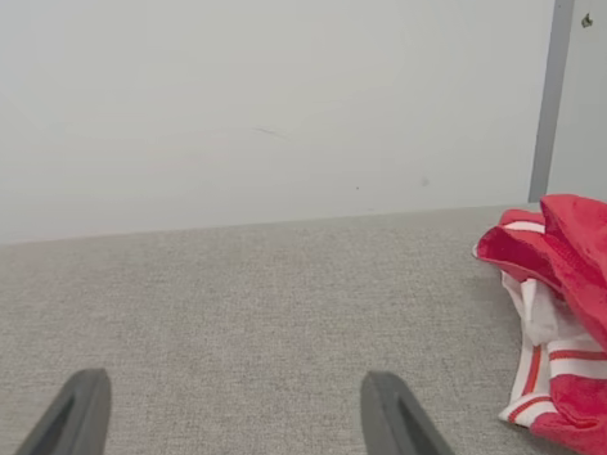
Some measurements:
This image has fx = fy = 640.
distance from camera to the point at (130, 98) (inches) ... 22.8
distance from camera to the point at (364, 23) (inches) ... 22.4
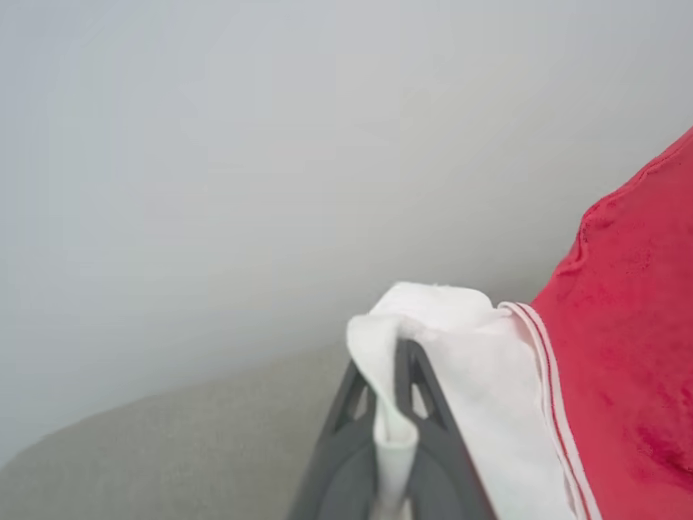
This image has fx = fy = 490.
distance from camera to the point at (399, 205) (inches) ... 20.9
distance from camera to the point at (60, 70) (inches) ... 15.2
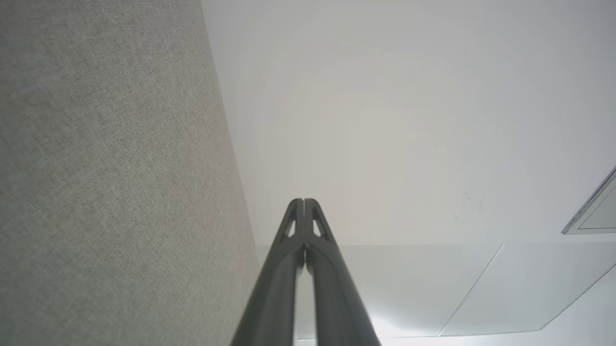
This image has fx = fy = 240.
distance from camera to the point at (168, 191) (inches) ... 9.1
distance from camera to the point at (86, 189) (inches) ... 5.7
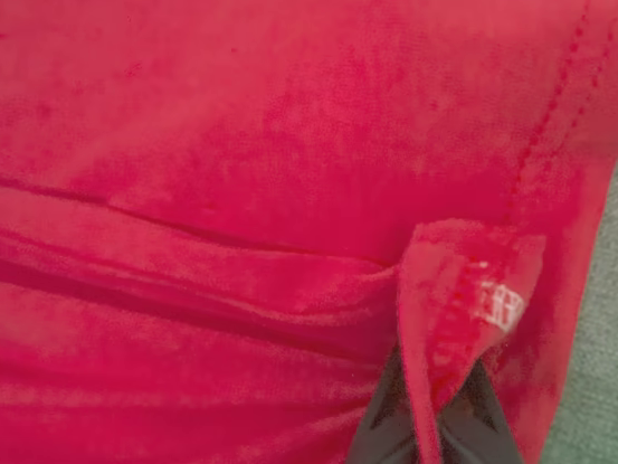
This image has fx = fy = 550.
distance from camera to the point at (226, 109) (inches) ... 4.2
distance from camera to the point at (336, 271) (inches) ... 3.8
